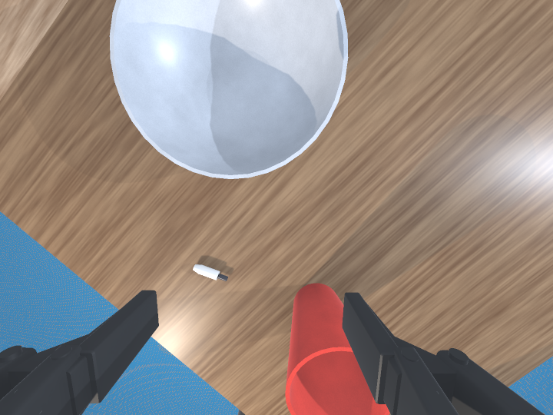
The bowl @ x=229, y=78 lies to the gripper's left.
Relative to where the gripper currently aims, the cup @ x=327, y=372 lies 5.9 centimetres to the right and 11.2 centimetres down.
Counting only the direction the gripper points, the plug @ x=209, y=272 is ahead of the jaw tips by 12.1 centimetres.
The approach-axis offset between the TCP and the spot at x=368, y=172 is 12.3 centimetres.
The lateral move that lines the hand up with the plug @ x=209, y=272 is 6.0 centimetres to the left.
